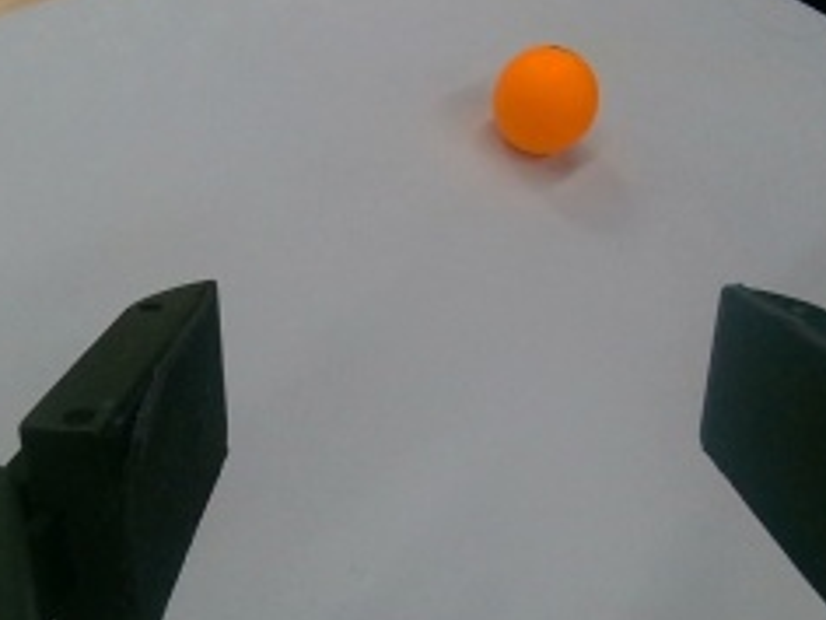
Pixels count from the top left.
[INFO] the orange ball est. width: 4 centimeters
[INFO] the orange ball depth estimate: 28 centimeters
